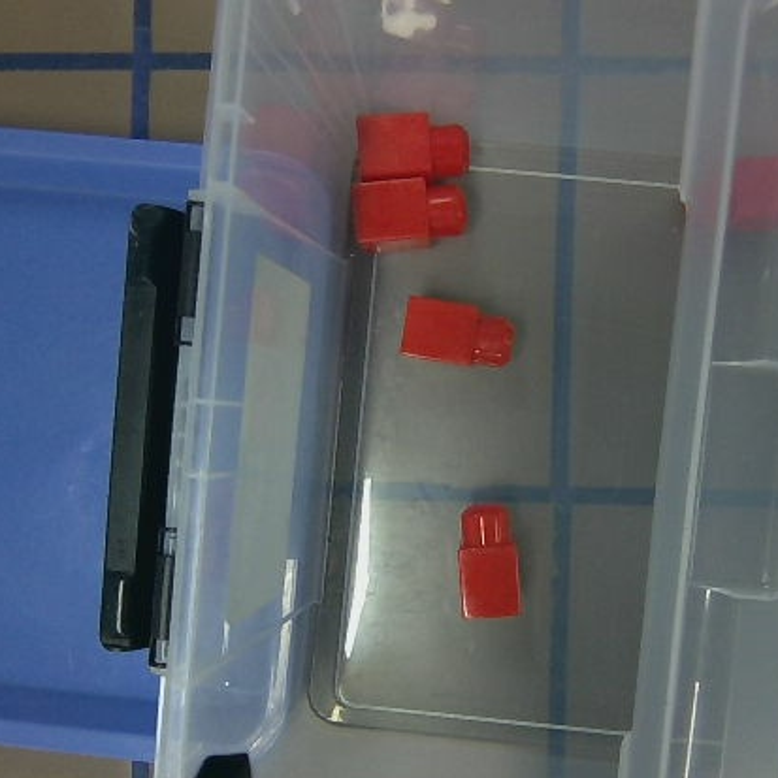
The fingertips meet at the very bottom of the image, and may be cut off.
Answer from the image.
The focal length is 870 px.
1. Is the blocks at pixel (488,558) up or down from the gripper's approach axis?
down
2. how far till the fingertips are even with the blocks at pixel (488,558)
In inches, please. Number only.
11.5
